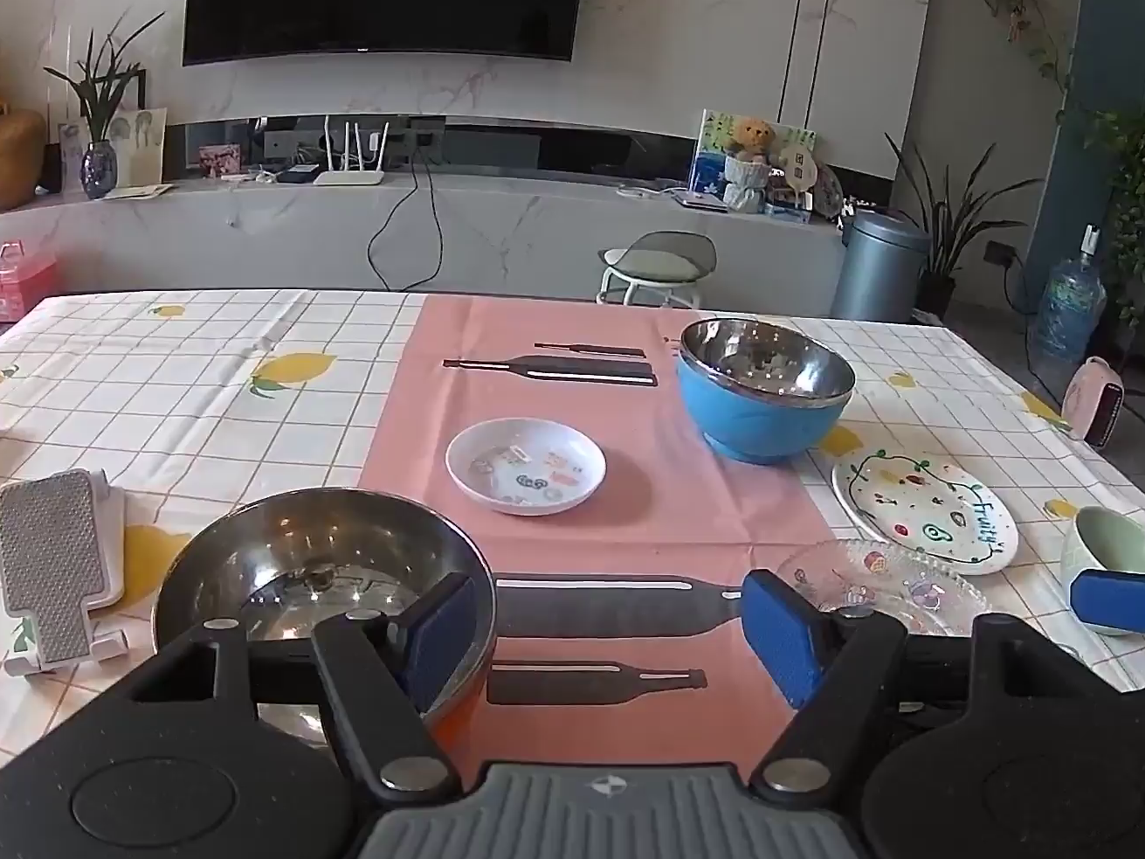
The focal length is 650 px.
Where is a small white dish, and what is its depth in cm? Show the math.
Location: (519, 466)
Edges: (446, 467), (605, 467)
Apparent size = 605 - 446 = 159 px
Real size ≈ 9.8 cm
Depth = focal length · real size / apparent size = 650 · 9.8 / 159 = 40.1 cm
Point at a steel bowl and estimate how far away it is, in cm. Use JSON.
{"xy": [291, 561], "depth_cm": 23.9}
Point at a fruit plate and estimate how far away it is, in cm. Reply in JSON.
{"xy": [907, 498], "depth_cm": 42.5}
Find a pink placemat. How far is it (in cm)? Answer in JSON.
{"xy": [670, 509], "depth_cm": 39.4}
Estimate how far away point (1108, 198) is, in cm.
206.9
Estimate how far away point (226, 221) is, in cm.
157.7
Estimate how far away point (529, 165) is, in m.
1.902
